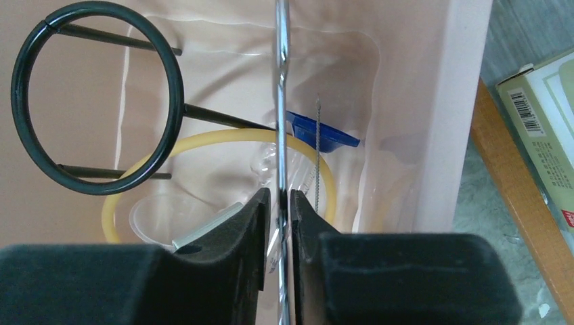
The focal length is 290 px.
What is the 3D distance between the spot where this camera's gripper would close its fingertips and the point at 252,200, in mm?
22

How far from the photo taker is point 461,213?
0.733ft

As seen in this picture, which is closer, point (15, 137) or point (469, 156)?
point (15, 137)

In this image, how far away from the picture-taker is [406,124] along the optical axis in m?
0.12

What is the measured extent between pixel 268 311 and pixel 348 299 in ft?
0.81

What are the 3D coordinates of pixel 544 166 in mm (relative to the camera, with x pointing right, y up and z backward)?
(159, -3, -183)

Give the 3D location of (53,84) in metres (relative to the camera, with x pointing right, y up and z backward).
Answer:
(-0.132, 0.042, -0.160)

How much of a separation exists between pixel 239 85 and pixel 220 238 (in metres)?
0.18

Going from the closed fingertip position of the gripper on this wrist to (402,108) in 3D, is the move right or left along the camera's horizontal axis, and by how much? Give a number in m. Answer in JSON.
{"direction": "right", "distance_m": 0.054}

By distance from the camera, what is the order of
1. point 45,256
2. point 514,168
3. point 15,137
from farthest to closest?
point 514,168 → point 15,137 → point 45,256

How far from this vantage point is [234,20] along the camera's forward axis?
0.20 m

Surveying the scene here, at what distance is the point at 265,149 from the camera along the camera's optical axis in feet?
0.78

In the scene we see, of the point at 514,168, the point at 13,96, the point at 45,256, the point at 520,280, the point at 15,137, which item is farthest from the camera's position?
the point at 520,280

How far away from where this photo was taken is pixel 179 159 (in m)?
0.25

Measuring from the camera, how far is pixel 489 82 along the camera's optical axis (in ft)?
0.67

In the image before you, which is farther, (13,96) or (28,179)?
(28,179)

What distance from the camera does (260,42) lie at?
0.22 meters

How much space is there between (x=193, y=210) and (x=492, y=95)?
0.806 feet

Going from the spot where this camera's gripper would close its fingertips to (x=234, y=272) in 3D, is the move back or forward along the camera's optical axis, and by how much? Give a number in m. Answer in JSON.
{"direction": "back", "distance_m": 0.076}

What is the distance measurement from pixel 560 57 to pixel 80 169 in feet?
0.86

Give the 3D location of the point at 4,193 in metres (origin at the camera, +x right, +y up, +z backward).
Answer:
(-0.146, -0.016, -0.148)

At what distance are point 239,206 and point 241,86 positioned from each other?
0.10m

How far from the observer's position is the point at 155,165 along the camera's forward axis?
0.397ft

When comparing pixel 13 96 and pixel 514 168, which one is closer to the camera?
pixel 13 96

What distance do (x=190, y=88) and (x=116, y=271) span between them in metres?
0.23

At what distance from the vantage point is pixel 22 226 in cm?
15.9

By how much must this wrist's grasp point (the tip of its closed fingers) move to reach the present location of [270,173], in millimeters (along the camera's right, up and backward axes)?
(-12, 8, -91)
